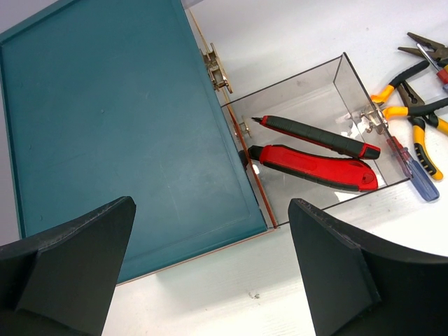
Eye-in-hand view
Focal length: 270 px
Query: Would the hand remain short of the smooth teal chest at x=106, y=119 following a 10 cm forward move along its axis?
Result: Yes.
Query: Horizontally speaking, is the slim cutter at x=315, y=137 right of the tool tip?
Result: Yes.
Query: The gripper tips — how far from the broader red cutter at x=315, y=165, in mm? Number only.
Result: 221
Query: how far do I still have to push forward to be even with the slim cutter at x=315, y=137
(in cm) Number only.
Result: 15.7
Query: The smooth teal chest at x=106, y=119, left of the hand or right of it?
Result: left
